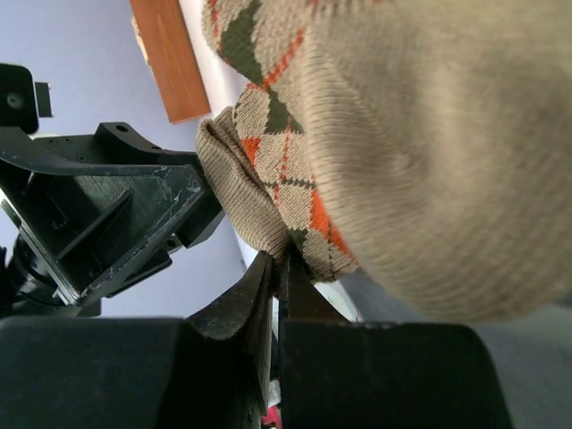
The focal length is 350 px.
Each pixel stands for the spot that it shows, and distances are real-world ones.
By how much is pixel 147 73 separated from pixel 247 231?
2.095 ft

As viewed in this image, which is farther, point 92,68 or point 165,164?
point 92,68

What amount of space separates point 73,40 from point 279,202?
2.271 feet

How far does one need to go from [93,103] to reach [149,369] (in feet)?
2.443

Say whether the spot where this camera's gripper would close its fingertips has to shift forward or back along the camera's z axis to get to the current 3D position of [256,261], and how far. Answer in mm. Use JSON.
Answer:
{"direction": "back", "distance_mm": 23}

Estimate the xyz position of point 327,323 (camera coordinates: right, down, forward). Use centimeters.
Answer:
(0.3, 1.1, 3.4)

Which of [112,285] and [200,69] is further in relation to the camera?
[200,69]

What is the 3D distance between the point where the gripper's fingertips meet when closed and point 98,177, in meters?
0.091

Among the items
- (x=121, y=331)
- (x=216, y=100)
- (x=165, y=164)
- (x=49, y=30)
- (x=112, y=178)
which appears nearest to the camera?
(x=121, y=331)

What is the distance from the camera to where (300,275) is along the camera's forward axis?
109mm

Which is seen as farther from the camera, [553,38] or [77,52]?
[77,52]

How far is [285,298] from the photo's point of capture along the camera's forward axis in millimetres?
91

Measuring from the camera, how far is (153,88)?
0.669 m

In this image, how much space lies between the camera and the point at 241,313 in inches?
3.14

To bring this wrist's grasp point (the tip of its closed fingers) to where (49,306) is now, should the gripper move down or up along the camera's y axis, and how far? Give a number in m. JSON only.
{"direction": "down", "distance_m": 0.042}

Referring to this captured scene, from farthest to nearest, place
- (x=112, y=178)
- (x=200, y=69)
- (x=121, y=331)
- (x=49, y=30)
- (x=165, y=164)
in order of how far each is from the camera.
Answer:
1. (x=49, y=30)
2. (x=200, y=69)
3. (x=165, y=164)
4. (x=112, y=178)
5. (x=121, y=331)

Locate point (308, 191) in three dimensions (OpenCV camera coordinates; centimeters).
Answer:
(0.5, -0.6, 10.8)

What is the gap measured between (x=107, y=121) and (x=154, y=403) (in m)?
0.741

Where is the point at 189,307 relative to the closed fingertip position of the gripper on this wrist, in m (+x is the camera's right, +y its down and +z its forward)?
(-0.232, 0.198, 0.656)

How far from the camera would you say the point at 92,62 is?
630mm

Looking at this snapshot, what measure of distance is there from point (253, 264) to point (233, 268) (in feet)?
2.334

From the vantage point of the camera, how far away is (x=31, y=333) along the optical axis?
3.3cm

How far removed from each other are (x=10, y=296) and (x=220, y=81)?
20.5 cm

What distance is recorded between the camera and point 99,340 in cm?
3.3

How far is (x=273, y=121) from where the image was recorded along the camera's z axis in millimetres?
115

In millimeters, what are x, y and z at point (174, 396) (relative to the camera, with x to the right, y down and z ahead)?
(-11, 17, 33)

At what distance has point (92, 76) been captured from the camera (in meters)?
0.635
